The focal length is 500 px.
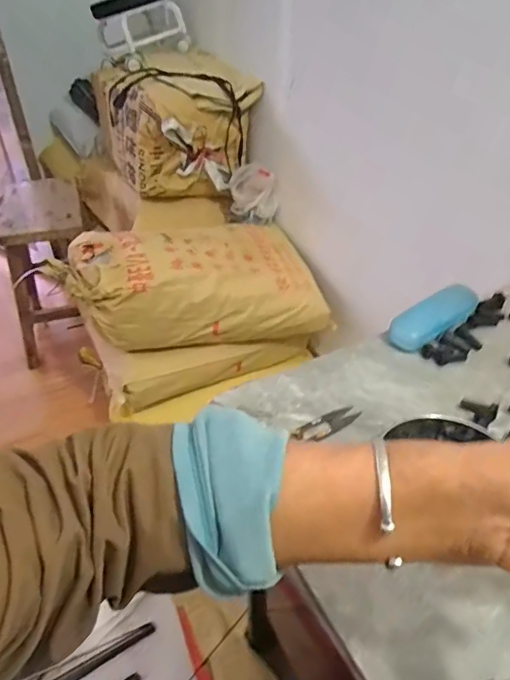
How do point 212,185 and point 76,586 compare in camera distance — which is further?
point 212,185

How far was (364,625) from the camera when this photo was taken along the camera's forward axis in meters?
0.387

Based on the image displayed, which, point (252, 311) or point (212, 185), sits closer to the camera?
point (252, 311)

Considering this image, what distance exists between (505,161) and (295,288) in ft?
2.018

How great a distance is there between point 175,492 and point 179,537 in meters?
0.021

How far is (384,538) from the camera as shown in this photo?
0.743ft

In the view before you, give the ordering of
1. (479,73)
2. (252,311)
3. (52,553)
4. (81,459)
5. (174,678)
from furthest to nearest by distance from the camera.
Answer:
(252,311) → (174,678) → (479,73) → (81,459) → (52,553)

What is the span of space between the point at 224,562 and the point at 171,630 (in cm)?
102.8

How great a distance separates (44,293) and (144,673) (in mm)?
1620

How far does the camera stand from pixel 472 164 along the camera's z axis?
0.898 meters

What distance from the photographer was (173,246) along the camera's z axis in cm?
130.5

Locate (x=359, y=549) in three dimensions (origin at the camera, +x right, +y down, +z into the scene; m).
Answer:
(0.049, 0.097, 0.232)

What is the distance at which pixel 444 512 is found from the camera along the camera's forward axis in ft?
0.701

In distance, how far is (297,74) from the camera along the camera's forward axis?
4.523ft

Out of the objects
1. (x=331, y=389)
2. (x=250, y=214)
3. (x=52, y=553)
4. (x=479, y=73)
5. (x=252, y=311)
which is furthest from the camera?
(x=250, y=214)

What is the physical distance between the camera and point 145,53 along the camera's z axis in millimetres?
1837

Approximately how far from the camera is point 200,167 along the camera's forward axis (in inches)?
61.76

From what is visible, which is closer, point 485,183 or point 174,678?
point 485,183

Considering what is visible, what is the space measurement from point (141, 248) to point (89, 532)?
107.3cm

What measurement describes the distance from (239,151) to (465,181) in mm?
883

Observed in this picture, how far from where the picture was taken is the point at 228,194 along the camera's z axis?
163.6 cm

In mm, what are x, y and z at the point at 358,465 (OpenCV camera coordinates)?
(49, 59, 235)

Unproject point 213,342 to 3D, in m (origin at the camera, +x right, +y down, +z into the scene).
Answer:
(-0.110, 0.008, 1.324)
